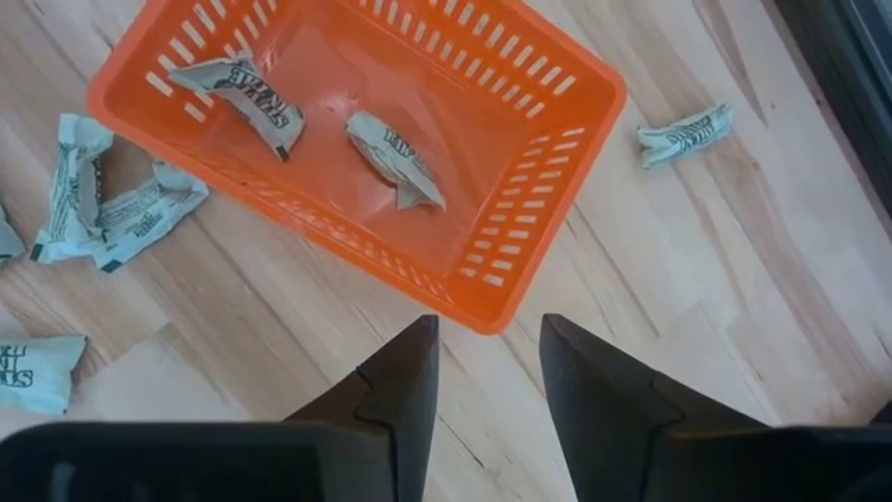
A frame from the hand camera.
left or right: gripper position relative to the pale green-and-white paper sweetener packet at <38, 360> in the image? right
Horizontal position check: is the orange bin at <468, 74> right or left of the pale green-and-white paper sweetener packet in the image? right
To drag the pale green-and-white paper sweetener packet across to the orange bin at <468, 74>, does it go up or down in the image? up
